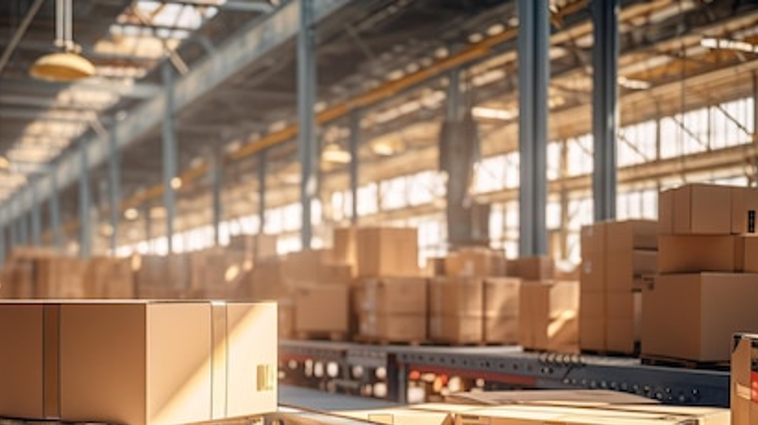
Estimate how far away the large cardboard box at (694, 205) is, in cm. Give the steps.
Edge pixels: (658, 208), (732, 208)
True size ≈ 38.0 cm
Apparent size = 732 - 658 = 74 px
Focal length ≈ 1010 px
Distance from the camera = focal length * true size / apparent size = 1010 * 38.0 / 74 = 518.6 cm
